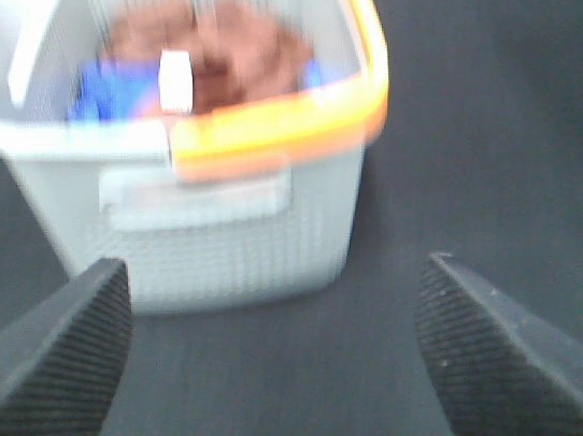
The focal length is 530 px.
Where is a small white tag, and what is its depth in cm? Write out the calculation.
Pixel: (175, 81)
Opposite edges: (158, 81), (193, 81)
Size in the image = 193 − 158 = 35 px
Physical size ≈ 3.3 cm
Depth = focal length × physical size ÷ size in the image = 530 × 3.3 ÷ 35 = 50.0 cm
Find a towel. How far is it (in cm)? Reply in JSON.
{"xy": [236, 54], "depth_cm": 53.6}
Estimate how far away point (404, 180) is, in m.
0.541
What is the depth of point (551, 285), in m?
0.455
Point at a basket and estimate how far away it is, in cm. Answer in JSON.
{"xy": [231, 233], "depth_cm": 36.9}
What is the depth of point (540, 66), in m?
0.674
